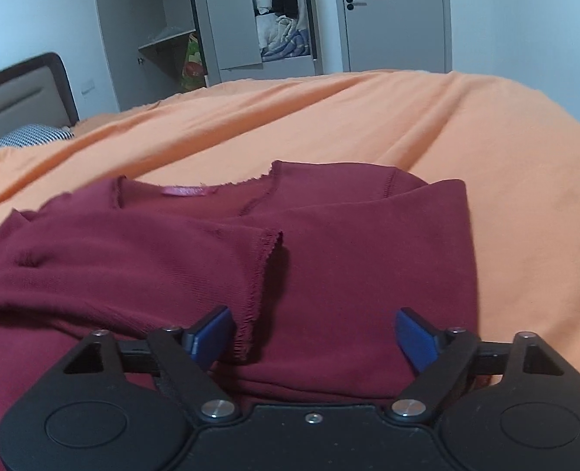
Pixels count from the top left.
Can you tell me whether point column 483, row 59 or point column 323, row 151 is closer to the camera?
point column 323, row 151
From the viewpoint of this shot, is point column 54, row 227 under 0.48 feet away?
No
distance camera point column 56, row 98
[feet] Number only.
5.1
